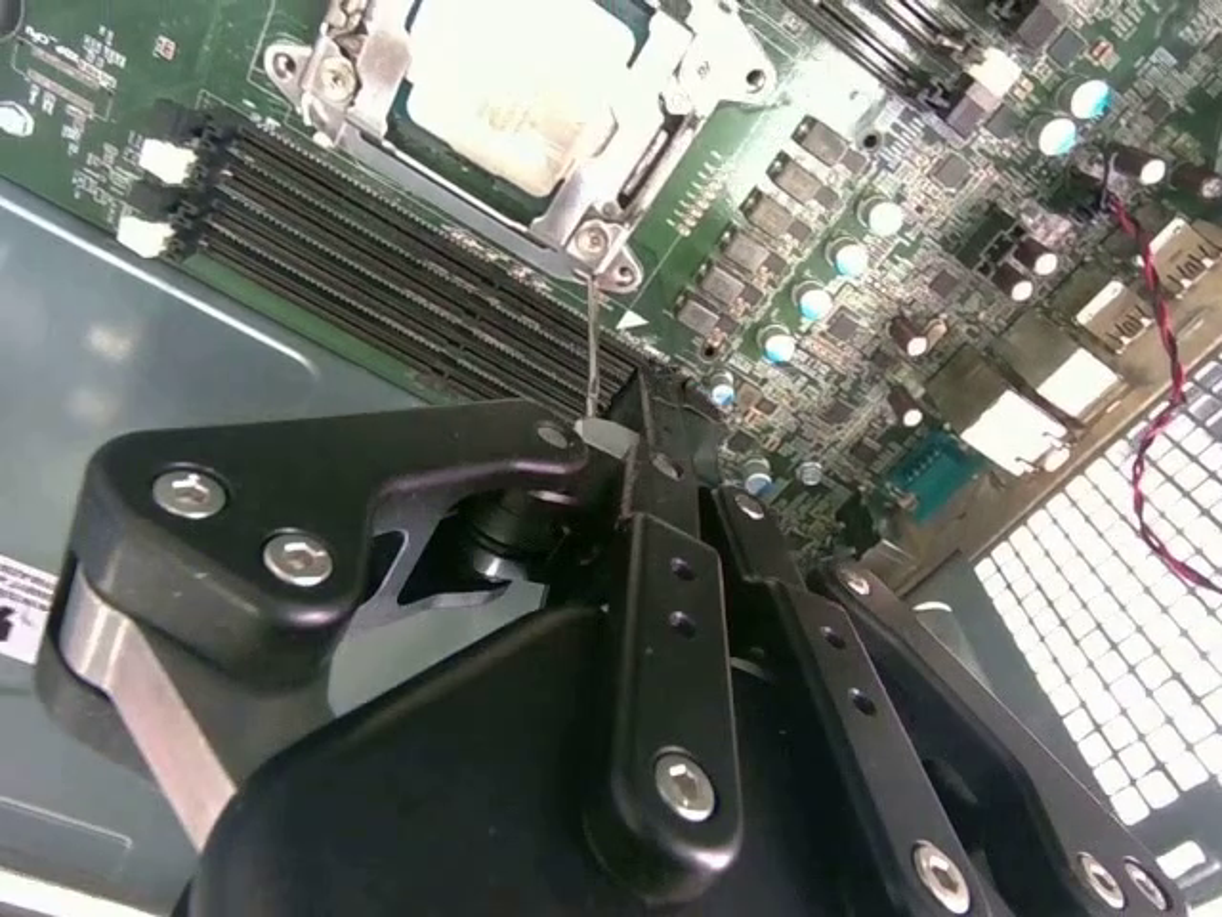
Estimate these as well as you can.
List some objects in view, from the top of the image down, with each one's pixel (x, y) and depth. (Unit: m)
1. green motherboard: [823, 251], 0.196 m
2. red twisted wire: [1175, 402], 0.153 m

